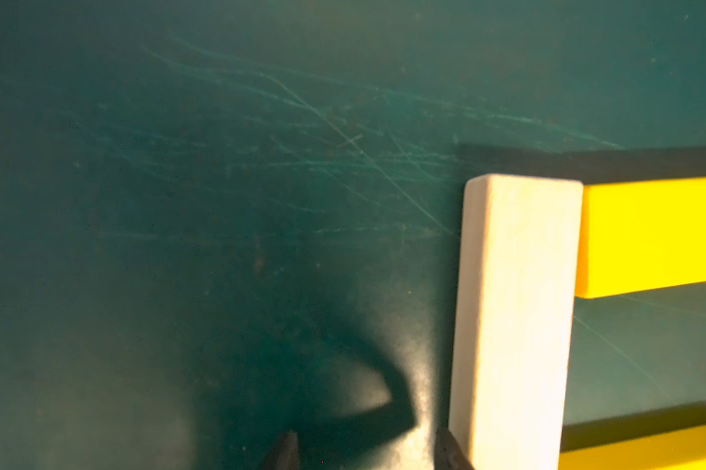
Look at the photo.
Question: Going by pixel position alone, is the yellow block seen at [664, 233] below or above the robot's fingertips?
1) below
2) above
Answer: 2)

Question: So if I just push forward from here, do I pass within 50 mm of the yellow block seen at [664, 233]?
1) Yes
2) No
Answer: 2)

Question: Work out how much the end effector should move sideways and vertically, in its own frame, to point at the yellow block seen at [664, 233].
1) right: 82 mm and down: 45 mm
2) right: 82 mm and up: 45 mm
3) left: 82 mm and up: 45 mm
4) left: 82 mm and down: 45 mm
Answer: 2)

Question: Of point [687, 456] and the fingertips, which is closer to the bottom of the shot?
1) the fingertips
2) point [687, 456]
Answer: 2)

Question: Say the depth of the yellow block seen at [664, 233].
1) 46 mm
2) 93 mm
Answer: 2)

